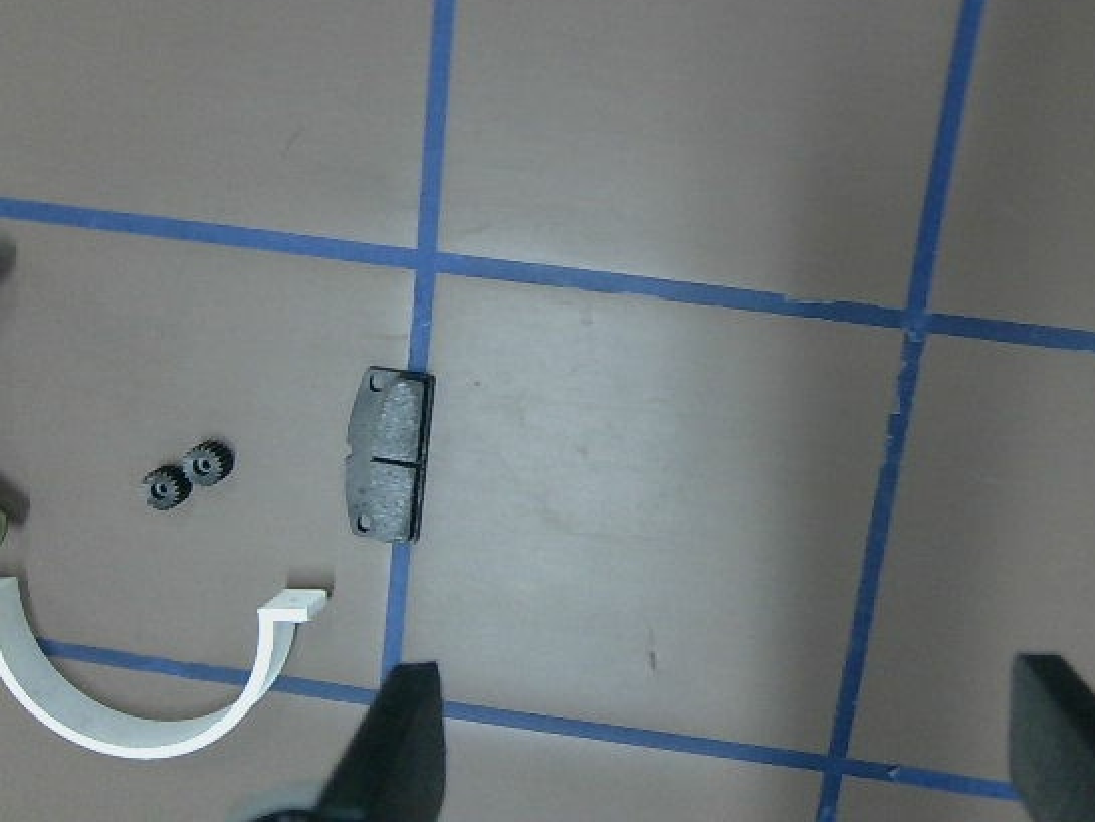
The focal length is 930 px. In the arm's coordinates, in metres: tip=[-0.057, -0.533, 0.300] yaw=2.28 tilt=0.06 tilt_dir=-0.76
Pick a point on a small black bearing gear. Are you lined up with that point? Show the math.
Small black bearing gear: at (211, 459)
Going straight down, the gripper lands at: (715, 387)
Error right in the picture ≈ -0.256 m
Error up in the picture ≈ -0.034 m
Picture right, in the arm's axes = (cos(yaw), sin(yaw)) = (cos(2.28), sin(2.28)) = (-0.651, 0.759)
Picture up, in the arm's axes = (-sin(yaw), cos(yaw)) = (-0.759, -0.651)
Move = error right × picture right + error up × picture up = -0.256 × (-0.651, 0.759) + (-0.034) × (-0.759, -0.651) = (0.192, -0.172) m
Target = tip + move = (-0.057, -0.533) + (0.192, -0.172) = (0.135, -0.705) m
Distance to move = √(0.192² + (-0.172)²) = 0.258 m
Lined up (within 0.02 m)? 0.258 ≥ 0.02, so no
